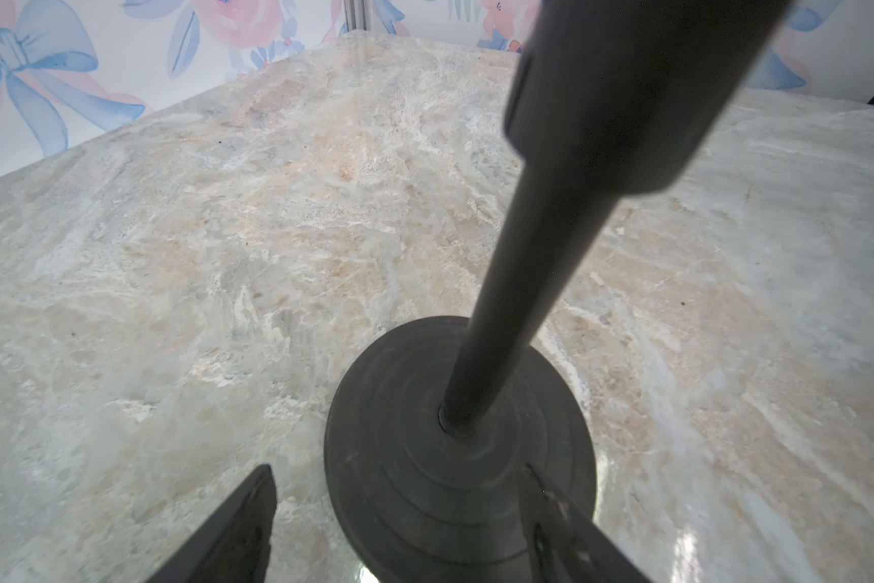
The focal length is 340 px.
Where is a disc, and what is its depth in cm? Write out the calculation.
Position in the image: (421, 488)
Opposite edges: (324, 449), (592, 449)
Size in the image = 592 - 324 = 268 px
Real size ≈ 10.8 cm
Depth = focal length × real size / size in the image = 340 × 10.8 / 268 = 13.7 cm
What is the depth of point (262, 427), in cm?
15.9
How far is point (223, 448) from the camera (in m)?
0.154
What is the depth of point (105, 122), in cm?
39.9
